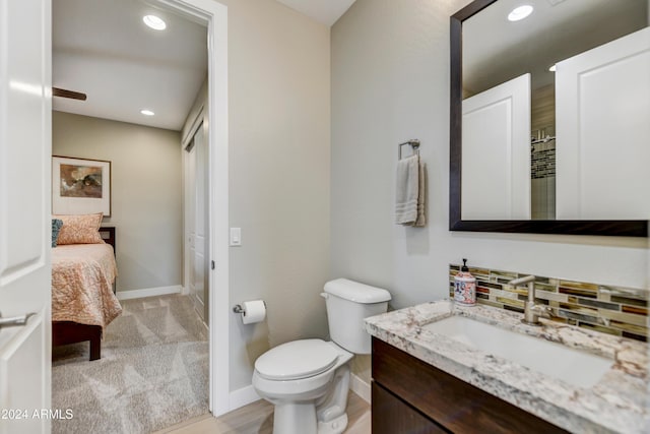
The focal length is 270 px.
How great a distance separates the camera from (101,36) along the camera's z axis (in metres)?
2.07

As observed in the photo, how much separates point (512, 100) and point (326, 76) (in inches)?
52.5

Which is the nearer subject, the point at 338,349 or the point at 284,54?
the point at 338,349

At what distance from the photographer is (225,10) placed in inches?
61.9

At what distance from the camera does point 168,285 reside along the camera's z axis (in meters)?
4.02

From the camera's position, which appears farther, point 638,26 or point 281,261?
point 281,261

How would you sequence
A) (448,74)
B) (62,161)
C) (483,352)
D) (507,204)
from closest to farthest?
(483,352) < (507,204) < (448,74) < (62,161)

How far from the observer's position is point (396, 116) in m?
1.51

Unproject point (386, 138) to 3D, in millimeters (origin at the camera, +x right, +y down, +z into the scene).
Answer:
(359, -456, 1570)

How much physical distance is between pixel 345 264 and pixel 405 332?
1030 millimetres

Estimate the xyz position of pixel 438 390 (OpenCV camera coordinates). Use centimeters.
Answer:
(31, 47, 73)

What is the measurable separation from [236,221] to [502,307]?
4.59ft

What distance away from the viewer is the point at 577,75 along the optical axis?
2.91ft

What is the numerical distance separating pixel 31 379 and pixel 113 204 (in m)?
3.67

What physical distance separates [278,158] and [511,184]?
130cm

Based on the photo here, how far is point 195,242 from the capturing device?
10.6 feet

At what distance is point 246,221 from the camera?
1.67 meters

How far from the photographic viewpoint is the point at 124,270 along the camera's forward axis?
3.72 m

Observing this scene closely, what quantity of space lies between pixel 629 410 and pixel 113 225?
4737 millimetres

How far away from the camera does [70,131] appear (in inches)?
136

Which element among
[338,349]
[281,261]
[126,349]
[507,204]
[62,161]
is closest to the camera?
[507,204]

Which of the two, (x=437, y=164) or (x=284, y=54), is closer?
(x=437, y=164)

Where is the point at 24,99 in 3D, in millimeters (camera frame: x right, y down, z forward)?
(-810, -318, 726)
